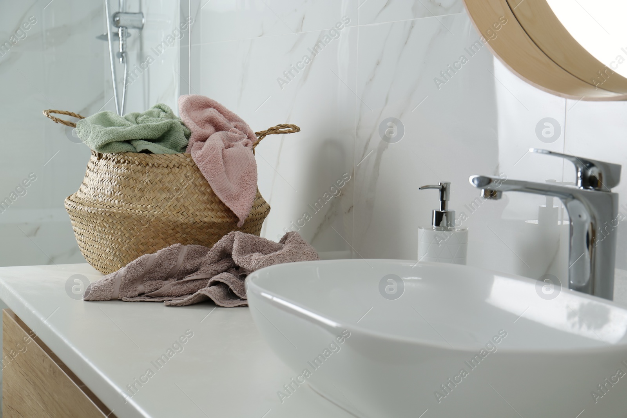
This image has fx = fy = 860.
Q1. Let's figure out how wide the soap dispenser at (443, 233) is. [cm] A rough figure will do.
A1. 7 cm.

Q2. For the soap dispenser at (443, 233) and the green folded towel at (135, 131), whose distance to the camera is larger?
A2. The green folded towel.

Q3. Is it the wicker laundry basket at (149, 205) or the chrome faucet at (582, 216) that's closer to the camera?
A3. The chrome faucet.

